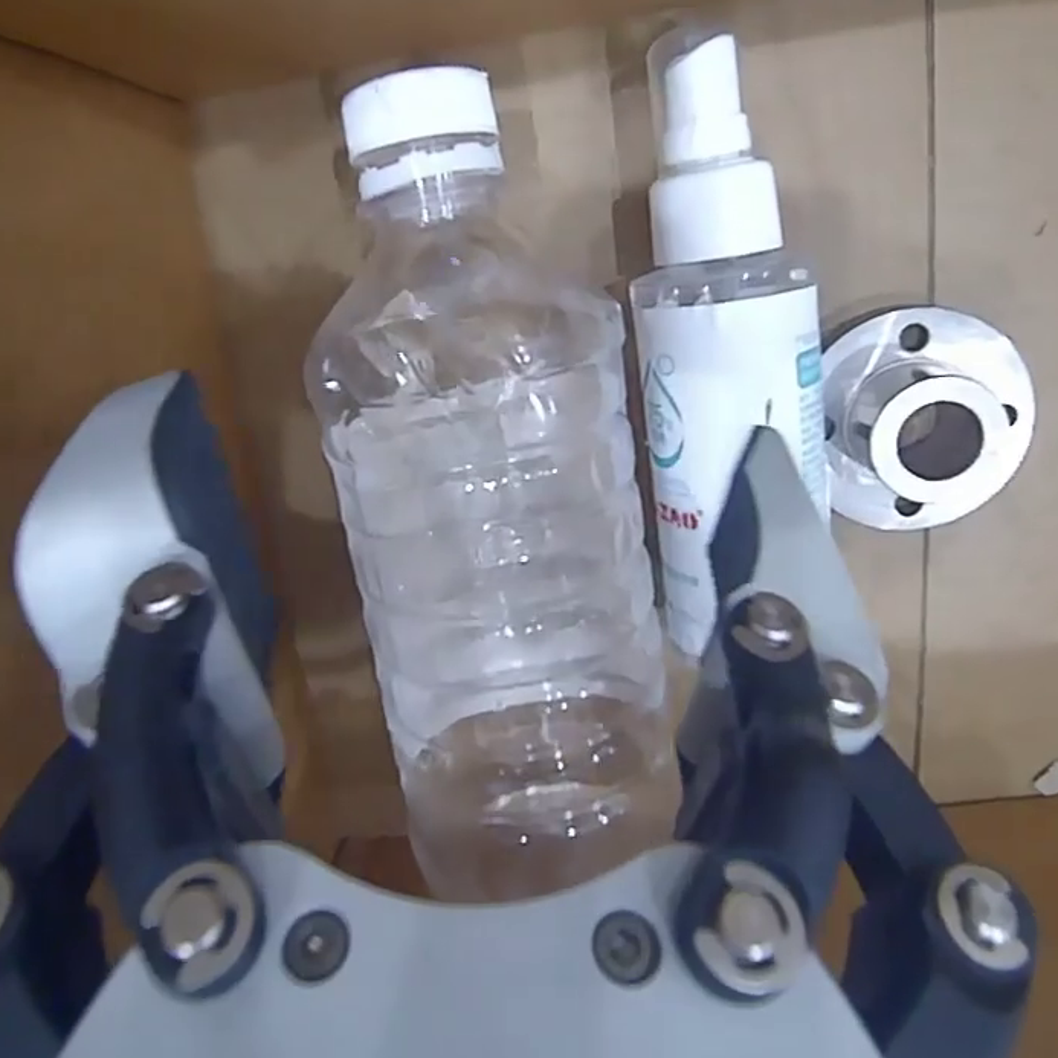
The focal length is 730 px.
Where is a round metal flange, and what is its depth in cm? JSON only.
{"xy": [928, 399], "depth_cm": 15.7}
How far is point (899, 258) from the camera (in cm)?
17.4
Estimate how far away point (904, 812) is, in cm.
7.6
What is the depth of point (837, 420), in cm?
17.5
